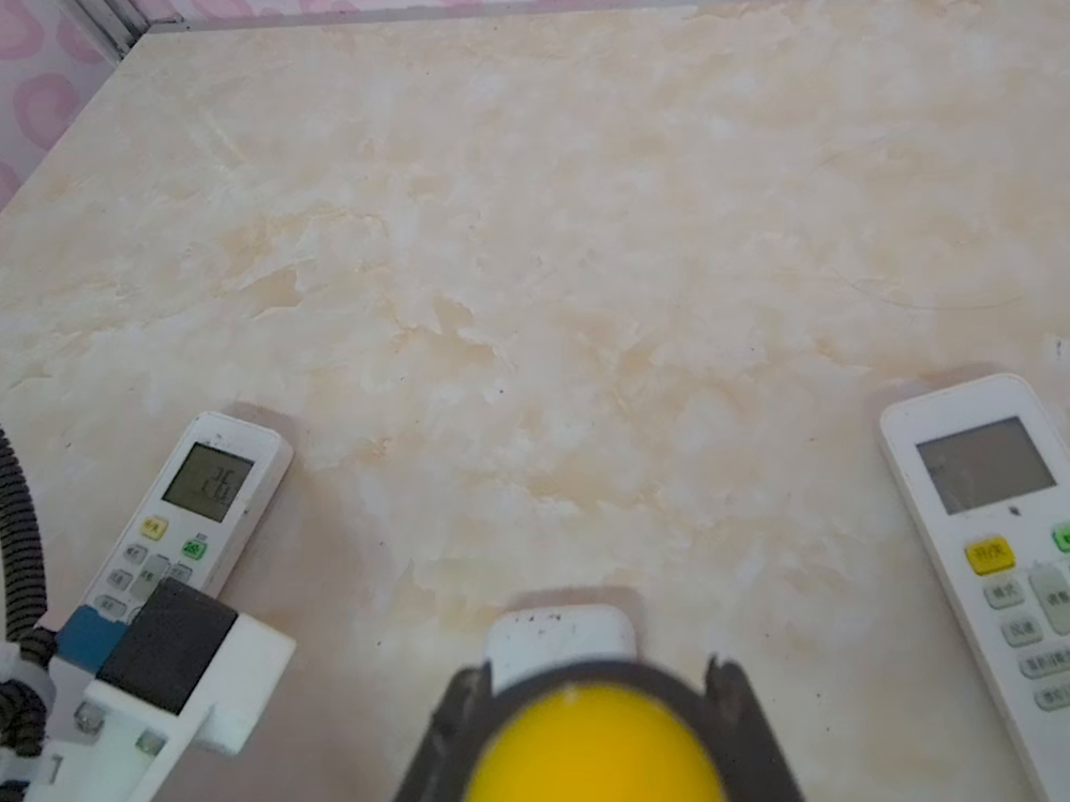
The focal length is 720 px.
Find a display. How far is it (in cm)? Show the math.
Position in the image: (984, 467)
Edges: (932, 481), (1037, 451)
Size in the image = sqrt((1037 - 932)^2 + (481 - 451)^2) = 109 px
Real size: about 3.7 cm
Depth = focal length * real size / size in the image = 720 * 3.7 / 109 = 24.4 cm
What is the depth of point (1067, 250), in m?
0.302
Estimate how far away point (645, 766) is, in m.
0.063
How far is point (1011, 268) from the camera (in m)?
0.303
